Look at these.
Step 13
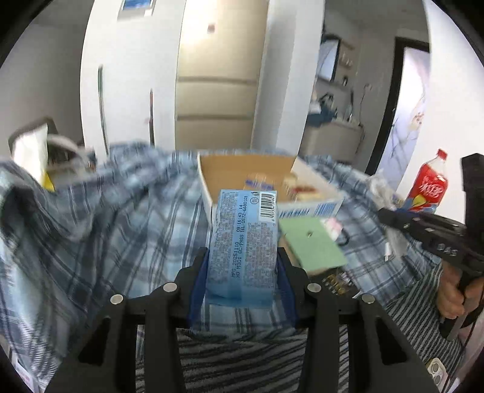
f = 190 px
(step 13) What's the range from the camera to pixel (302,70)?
1.090 m
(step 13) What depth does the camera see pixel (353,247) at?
0.260 m
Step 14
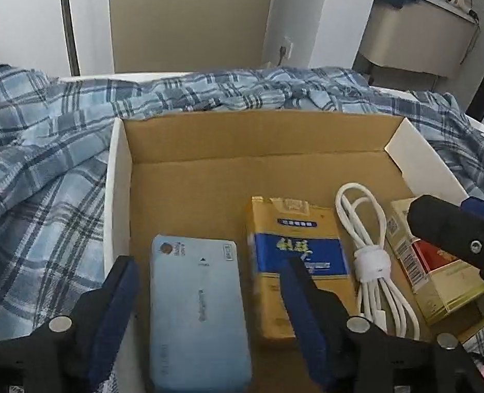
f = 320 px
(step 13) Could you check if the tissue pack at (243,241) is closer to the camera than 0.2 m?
Yep
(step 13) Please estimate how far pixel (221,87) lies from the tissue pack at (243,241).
1.146 m
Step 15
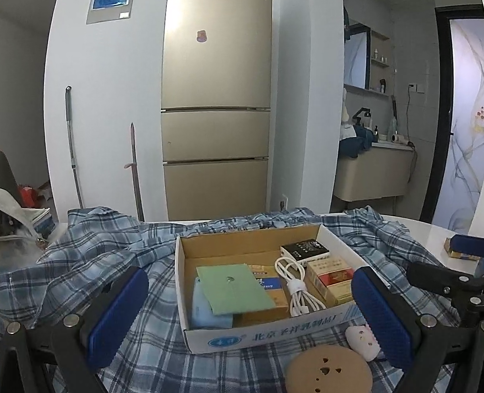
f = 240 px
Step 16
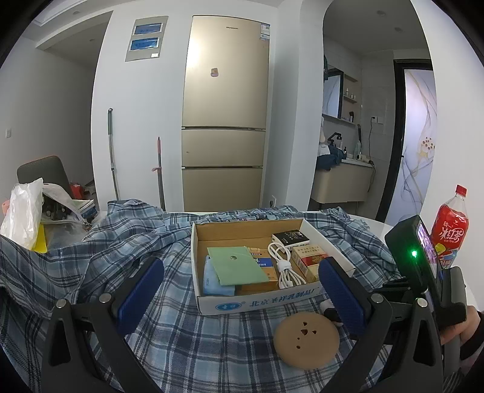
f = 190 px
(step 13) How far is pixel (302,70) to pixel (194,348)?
1.578 m
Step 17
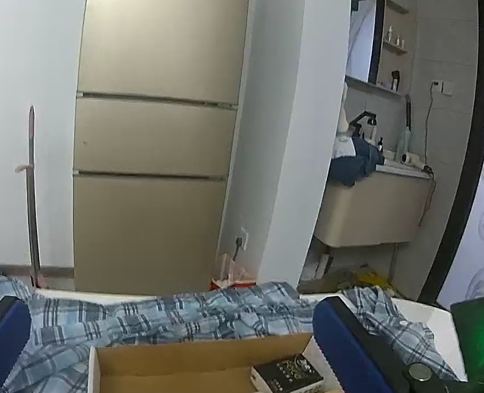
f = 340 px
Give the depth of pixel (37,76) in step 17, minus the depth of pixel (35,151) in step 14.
1.037 m
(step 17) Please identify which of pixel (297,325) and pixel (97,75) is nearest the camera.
Pixel (297,325)
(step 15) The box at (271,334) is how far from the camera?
0.212 m
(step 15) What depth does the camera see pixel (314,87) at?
1.247 m
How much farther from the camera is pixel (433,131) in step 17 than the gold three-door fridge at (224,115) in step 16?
0.900 m
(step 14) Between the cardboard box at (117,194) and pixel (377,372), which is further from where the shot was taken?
The cardboard box at (117,194)
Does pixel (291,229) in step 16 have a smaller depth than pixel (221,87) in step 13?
Yep
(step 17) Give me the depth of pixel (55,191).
1.418 m
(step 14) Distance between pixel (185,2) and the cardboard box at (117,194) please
0.913 m
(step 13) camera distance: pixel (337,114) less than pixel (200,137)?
Nope
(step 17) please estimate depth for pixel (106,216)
1.055 m
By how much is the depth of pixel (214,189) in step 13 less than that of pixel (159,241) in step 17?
0.812 m
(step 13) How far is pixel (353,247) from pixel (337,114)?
2.202 m
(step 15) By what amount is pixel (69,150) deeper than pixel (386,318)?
1.300 m
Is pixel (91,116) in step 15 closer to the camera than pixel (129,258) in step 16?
Nope
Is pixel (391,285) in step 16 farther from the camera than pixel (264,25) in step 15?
Nope
